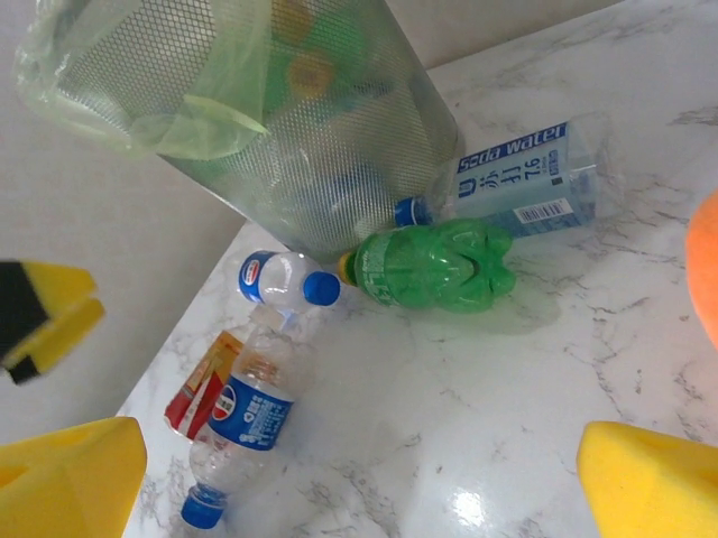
Estimate how much forward motion is left before the fingertips draw even with the green bottle. Measure in cm. -> 18.5
Would you say the green bottle is left or right of the gripper? -> right
